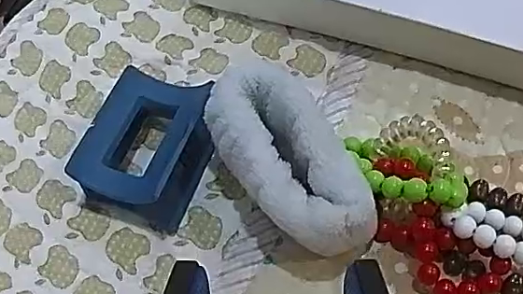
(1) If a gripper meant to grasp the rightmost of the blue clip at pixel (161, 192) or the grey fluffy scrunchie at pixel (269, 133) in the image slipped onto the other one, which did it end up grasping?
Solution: The blue clip.
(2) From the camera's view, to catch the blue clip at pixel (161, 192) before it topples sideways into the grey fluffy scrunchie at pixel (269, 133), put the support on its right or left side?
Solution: Right.
